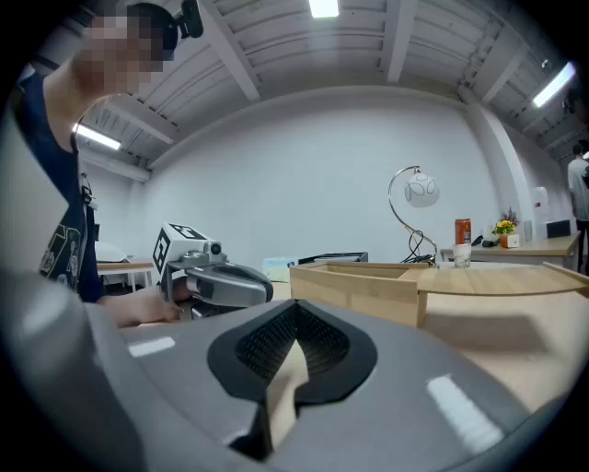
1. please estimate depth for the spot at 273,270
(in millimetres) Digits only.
504
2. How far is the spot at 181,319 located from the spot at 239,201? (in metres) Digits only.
1.320
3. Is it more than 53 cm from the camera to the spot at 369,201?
yes
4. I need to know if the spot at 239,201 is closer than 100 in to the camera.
yes
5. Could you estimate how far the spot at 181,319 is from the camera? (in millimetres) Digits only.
156
